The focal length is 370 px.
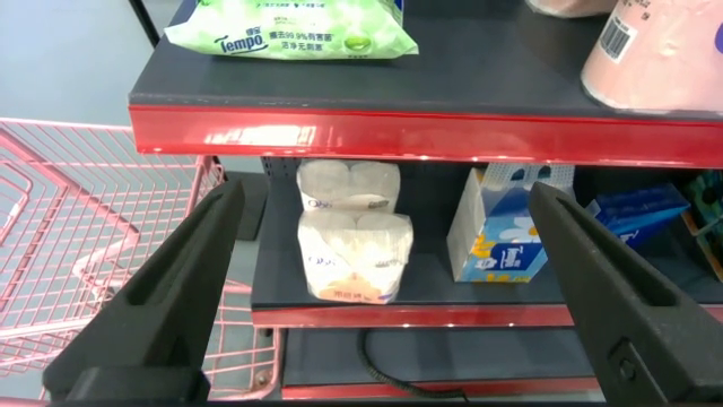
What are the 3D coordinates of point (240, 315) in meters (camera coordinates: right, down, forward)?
(-0.369, 0.337, 1.141)

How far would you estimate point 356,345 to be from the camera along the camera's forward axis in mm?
1038

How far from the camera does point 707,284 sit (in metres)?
0.687

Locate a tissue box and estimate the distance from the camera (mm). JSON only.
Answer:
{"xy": [504, 236], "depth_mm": 549}

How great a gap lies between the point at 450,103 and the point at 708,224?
2.470ft

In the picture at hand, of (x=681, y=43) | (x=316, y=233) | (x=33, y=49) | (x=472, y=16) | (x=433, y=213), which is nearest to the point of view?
(x=681, y=43)

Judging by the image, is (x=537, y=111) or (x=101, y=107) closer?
(x=537, y=111)

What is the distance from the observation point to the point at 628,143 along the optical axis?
0.318 meters

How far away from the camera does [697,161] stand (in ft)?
1.070

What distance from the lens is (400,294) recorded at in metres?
0.671

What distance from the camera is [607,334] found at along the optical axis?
8.8cm

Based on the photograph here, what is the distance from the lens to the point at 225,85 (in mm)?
311

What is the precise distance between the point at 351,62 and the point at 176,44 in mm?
151

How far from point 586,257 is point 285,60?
0.310 m

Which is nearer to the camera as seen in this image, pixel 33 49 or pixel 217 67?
pixel 217 67

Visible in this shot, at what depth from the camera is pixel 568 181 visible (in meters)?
0.518

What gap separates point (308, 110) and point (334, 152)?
0.041m

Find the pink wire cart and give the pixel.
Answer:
(78, 226)

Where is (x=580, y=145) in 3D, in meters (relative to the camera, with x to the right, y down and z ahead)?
(0.192, -0.054, 0.318)
